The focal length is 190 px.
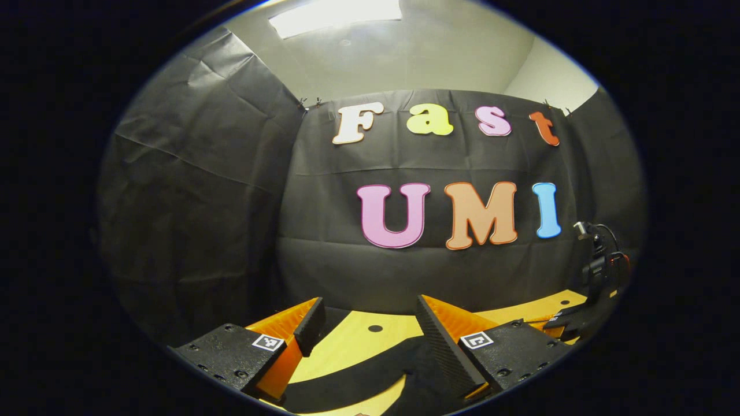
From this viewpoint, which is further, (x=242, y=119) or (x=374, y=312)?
(x=374, y=312)

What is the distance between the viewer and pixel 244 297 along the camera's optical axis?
0.509m

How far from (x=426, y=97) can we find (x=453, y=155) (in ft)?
1.466

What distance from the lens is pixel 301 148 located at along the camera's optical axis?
0.920 metres

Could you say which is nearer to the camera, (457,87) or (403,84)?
(457,87)

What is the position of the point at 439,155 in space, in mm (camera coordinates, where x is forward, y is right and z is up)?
(727, 304, 271)

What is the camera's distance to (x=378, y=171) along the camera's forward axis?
2.588 ft

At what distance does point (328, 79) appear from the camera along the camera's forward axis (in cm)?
166.5

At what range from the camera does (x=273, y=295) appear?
0.703 m

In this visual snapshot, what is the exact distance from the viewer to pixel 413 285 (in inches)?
25.99

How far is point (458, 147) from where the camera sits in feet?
2.327

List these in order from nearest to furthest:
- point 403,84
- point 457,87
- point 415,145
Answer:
point 415,145
point 457,87
point 403,84

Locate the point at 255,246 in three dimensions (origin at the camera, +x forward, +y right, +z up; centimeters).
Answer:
(63.8, -46.8, -17.2)

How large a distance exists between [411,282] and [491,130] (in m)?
0.874

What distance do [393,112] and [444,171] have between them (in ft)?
1.501

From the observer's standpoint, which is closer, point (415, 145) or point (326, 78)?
point (415, 145)

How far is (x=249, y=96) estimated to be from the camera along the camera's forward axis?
1.635ft

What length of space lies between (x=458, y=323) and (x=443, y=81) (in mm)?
2429

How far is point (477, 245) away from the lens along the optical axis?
61.7cm

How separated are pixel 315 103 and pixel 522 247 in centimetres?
150.0

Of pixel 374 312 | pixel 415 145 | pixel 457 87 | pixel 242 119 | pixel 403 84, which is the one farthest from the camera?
pixel 403 84

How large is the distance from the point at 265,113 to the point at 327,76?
164.7cm

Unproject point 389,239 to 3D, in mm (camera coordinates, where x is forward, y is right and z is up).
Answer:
(715, 79, -134)
